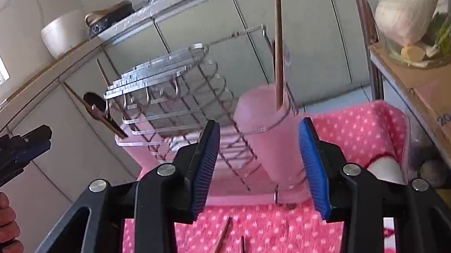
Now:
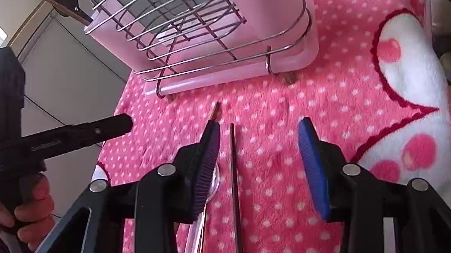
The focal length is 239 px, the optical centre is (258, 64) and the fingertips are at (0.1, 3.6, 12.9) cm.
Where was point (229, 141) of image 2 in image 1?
[240, 248]
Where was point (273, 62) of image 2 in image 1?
[279, 196]
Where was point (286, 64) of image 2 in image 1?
[289, 198]
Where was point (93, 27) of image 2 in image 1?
[128, 144]
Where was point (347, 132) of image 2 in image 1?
[332, 247]
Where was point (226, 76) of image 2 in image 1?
[238, 201]
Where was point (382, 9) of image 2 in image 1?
[368, 153]
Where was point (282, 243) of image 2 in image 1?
out of view
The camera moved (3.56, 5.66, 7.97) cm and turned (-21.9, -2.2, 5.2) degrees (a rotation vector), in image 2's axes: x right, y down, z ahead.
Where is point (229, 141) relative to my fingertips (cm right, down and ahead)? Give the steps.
In image 1: (240, 248)
Lens distortion: large, but it mostly cancels out here
Corrected for the turn = (240, 248) rotated by (21.9, 2.2, -5.2) degrees = (262, 131)
Parallax in x = 262 − 229 = 33 px
Pixels from centre = 262 − 258 = 4 px
Depth = (focal length × move right − pixels from centre × move ahead) / parallax = (239 × 3.56 − 4 × 7.97) / 33 = (850.84 − 31.88) / 33 = 818.96 / 33 = 24.8 cm
Right of the camera ≈ -3.1 cm
Down from the camera ≈ 8.4 cm
Offset = (right, down, depth) − fingertips = (-3.1, 8.4, 24.8) − (0.1, 3.6, 12.9) = (-3.2, 4.8, 11.9) cm
Between the fingers? no
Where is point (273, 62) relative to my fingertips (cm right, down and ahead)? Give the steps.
In image 1: (279, 196)
Lens distortion: too large to triangulate
Depth ≈ 24.3 cm
Right of the camera = (x − centre x) × depth / focal length = (273 − 258) × 24.3 / 239 = 1.5 cm
Down from the camera = (y − centre y) × depth / focal length = (62 − 64) × 24.3 / 239 = -0.2 cm
Offset = (right, down, depth) − fingertips = (1.5, -0.2, 24.3) − (0.1, 3.6, 12.9) = (1.4, -3.8, 11.4) cm
Between the fingers? no
